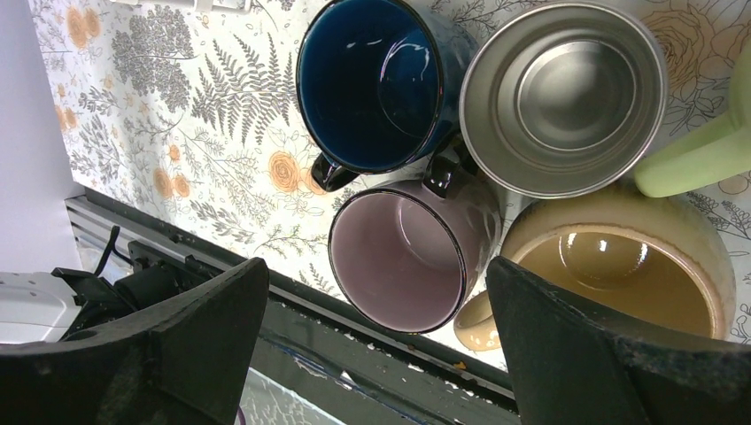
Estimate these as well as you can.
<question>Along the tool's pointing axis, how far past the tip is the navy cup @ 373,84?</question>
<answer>0.160 meters</answer>
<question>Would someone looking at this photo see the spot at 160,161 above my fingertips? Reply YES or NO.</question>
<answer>YES</answer>
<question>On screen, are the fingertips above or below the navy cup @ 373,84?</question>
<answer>below</answer>
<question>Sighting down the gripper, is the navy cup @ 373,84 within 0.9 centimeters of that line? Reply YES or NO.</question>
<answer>NO</answer>
